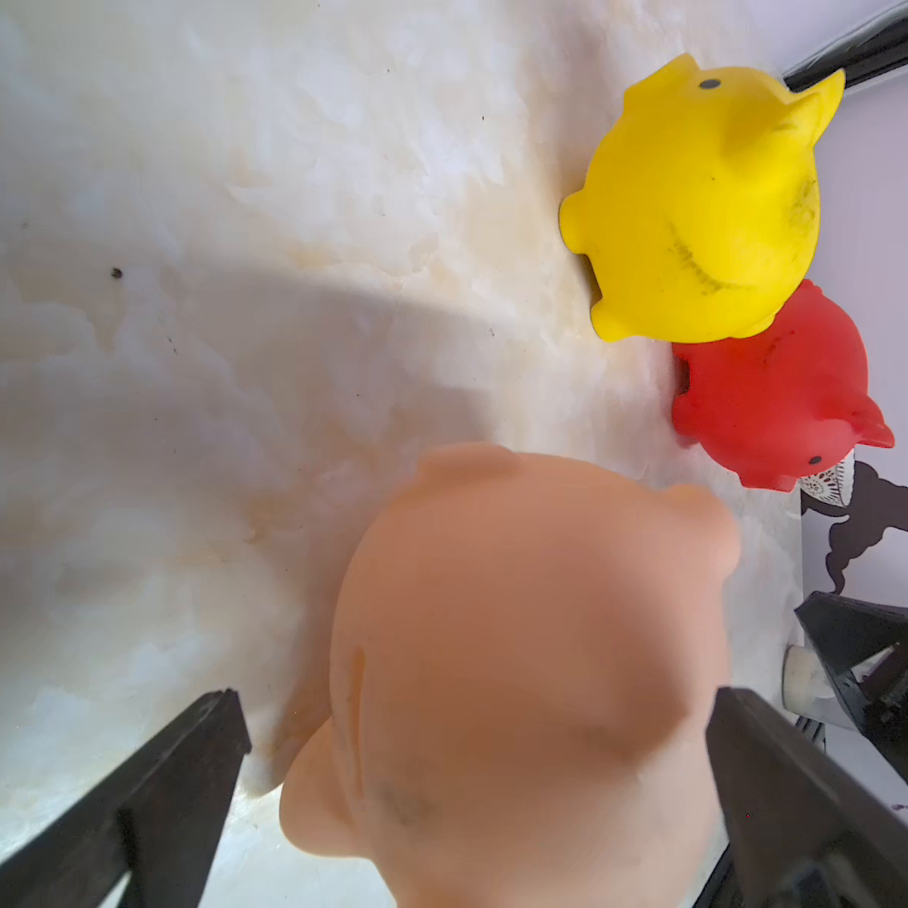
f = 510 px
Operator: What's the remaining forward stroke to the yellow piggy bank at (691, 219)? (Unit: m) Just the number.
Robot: 0.158
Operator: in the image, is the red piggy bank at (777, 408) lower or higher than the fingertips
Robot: higher
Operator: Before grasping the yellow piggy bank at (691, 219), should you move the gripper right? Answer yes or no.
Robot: yes
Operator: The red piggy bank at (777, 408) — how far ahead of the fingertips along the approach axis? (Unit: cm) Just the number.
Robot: 21.3
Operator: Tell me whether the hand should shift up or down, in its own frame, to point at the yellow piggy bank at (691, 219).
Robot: up
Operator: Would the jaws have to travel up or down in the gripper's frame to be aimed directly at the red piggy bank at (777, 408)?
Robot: down
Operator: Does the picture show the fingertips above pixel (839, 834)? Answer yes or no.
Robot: yes
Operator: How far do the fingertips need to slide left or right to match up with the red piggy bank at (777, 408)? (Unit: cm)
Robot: right by 18.2
